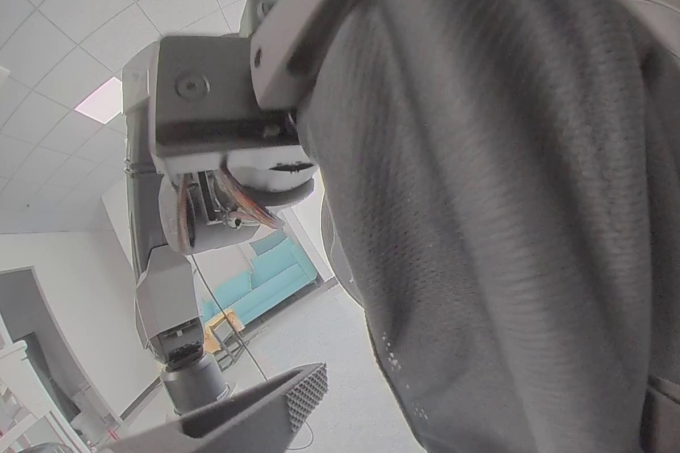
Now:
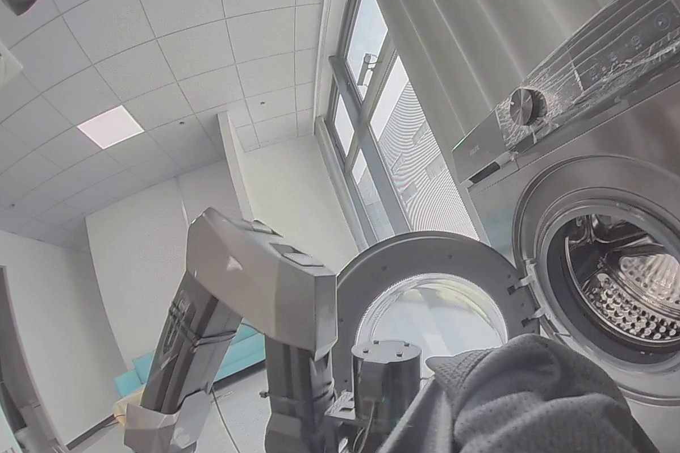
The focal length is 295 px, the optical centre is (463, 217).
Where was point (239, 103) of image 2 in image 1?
hidden
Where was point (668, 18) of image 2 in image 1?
out of view
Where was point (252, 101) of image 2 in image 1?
hidden
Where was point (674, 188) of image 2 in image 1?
[663, 18]
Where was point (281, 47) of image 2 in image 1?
out of view
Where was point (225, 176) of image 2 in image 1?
hidden
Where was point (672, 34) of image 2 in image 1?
out of view
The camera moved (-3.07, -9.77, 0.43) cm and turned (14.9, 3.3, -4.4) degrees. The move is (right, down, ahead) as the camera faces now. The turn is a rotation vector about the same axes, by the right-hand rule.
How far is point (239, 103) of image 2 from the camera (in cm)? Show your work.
Match in image 1: hidden, so can't triangulate
Depth ≈ 266.0 cm
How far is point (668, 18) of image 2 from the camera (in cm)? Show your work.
Match in image 1: out of view, so can't triangulate
Depth ≈ 22.7 cm
